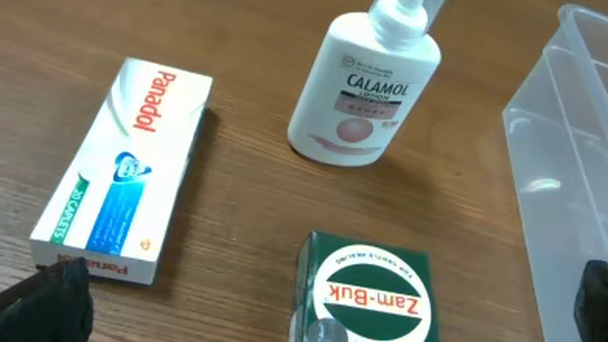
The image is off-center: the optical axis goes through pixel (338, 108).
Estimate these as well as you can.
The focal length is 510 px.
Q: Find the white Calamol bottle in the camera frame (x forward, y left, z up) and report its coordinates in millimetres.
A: [260, -16, 16]
